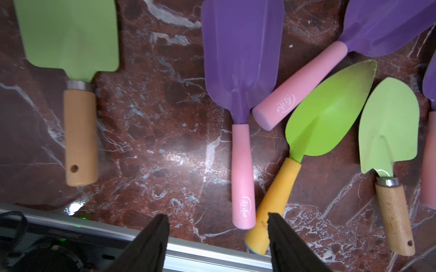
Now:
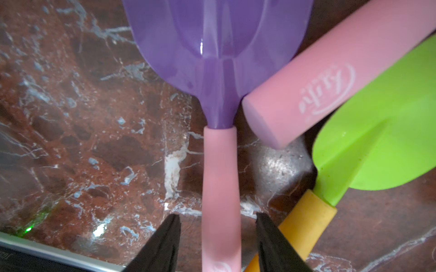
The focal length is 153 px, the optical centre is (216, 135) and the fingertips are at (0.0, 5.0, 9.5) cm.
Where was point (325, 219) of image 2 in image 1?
[296, 170]
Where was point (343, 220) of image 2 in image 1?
[307, 177]
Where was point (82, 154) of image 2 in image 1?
[156, 147]
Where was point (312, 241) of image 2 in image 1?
[290, 183]
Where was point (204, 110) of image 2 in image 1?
[232, 116]
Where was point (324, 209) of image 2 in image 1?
[294, 164]
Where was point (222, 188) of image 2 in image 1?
[244, 155]
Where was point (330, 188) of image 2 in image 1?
[296, 153]
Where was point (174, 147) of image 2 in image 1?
[213, 138]
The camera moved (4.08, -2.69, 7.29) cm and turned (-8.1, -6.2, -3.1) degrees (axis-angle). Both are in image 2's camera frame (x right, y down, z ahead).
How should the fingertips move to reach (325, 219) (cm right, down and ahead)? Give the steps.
In image 1: (296, 170)
Lens distortion: small
Without the rotation = (296, 170) rotated by (8.1, 6.2, 3.1) degrees = (315, 154)
Disparity in y = 154 − 219 = -65 px
Pixels from centre = 154 − 135 = 19 px
Depth = (focal length × move down − pixels from centre × move ahead) / disparity = (153 × (-2.69) − 19 × 7.29) / (-65) = (-411.57 − 138.51) / (-65) = -550.08 / (-65) = 8.5 cm
Right of the camera ≈ 6.0 cm
Down from the camera ≈ 4.4 cm
From the fingertips = (right, down, depth) − fingertips = (6.0, 4.4, 8.5) − (0.0, 5.0, 9.5) = (6.0, -0.6, -1.0) cm
Would closing now pinch that exact spot? no
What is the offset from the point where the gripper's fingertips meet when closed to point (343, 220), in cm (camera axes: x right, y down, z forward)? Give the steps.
In image 1: (307, 177)
Lens distortion: small
Without the rotation = (307, 177) rotated by (8.1, 6.2, 3.1) degrees = (326, 162)
Disparity in y = 162 − 220 = -58 px
Pixels from centre = 162 − 135 = 27 px
Depth = (focal length × move down − pixels from centre × move ahead) / disparity = (153 × (-2.69) − 27 × 7.29) / (-58) = (-411.57 − 196.83) / (-58) = -608.4 / (-58) = 10.5 cm
Right of the camera ≈ 8.7 cm
Down from the camera ≈ 5.5 cm
From the fingertips = (right, down, depth) − fingertips = (8.7, 5.5, 10.5) − (0.0, 5.0, 9.5) = (8.7, 0.5, 1.0) cm
Would closing now pinch that exact spot? no
